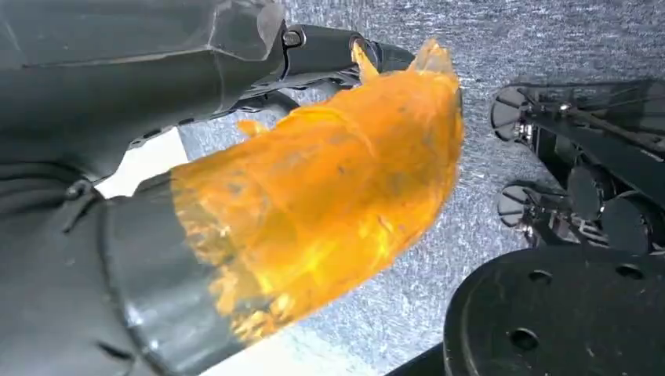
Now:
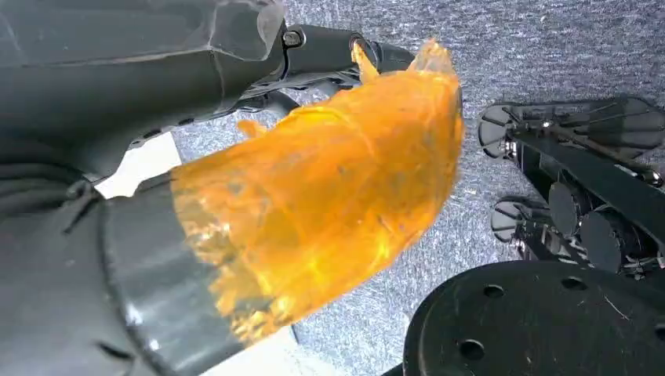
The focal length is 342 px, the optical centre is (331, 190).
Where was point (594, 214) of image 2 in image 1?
[621, 200]
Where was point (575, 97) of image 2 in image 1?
[595, 79]
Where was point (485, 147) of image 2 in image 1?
[497, 130]
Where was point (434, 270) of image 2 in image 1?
[436, 253]
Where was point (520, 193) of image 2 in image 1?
[529, 178]
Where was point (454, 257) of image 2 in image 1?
[457, 240]
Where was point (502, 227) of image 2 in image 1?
[509, 212]
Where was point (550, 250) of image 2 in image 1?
[558, 235]
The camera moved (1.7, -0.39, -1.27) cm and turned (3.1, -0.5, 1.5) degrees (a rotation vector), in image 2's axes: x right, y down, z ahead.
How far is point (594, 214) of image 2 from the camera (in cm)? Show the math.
Same point in image 1: (621, 200)
Lens distortion: small
Without the rotation = (621, 200) rotated by (-3.1, 0.5, -1.5) degrees = (627, 211)
Shift in x = 627 - 594 = 33 px
Pixels from centre = 627 - 331 = 296 px
Depth = (focal length * move right - pixels from centre * move ahead) / shift = (342 * 1.7 - 296 * (-1.27)) / 33 = (581.4 - (-375.92)) / 33 = 957.32 / 33 = 29.0 cm
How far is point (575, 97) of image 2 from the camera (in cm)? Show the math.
Same point in image 1: (595, 79)
Lens distortion: small
Without the rotation = (595, 79) rotated by (-3.1, 0.5, -1.5) degrees = (593, 92)
Shift in x = 593 - 575 = 18 px
Pixels from centre = 593 - 331 = 262 px
Depth = (focal length * move right - pixels from centre * move ahead) / shift = (342 * 1.7 - 262 * (-1.27)) / 18 = (581.4 - (-332.74)) / 18 = 914.14 / 18 = 50.8 cm
